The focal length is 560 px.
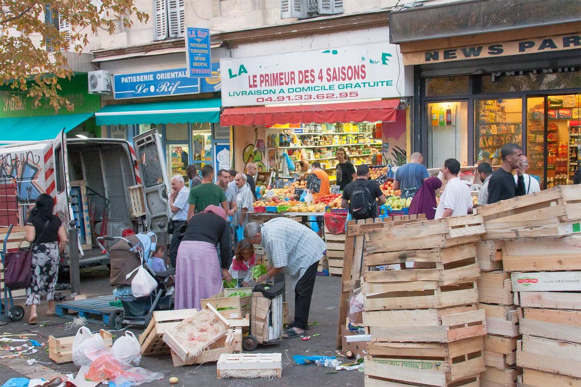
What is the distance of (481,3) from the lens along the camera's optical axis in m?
10.1

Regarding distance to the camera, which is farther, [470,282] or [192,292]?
[192,292]

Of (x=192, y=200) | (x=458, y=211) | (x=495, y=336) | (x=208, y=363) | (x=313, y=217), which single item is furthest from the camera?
(x=313, y=217)

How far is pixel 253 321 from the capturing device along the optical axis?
6199mm

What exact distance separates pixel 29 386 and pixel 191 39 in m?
10.3

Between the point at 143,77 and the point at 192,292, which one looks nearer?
the point at 192,292

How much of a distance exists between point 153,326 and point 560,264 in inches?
160

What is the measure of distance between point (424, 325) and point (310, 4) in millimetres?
10309

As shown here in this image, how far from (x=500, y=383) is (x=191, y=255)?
367 centimetres

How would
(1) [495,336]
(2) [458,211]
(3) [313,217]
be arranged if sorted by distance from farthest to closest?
(3) [313,217] > (2) [458,211] > (1) [495,336]

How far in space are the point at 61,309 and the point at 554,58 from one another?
948 centimetres

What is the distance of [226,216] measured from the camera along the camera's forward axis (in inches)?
338

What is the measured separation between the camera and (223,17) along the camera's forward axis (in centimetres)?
1482

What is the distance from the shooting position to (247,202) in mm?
10859

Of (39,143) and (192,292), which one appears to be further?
(39,143)

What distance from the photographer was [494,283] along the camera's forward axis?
476 centimetres

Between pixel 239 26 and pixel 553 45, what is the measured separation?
25.5ft

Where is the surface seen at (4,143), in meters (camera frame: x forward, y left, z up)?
(14.34, 7.33, 1.27)

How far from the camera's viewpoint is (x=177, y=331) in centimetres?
580

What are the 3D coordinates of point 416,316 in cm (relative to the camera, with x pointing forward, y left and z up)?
(470, -106, -104)

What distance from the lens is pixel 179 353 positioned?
5660 mm

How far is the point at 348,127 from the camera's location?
17125 mm

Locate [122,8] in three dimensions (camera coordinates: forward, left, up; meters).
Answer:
(11.32, 3.40, 3.75)
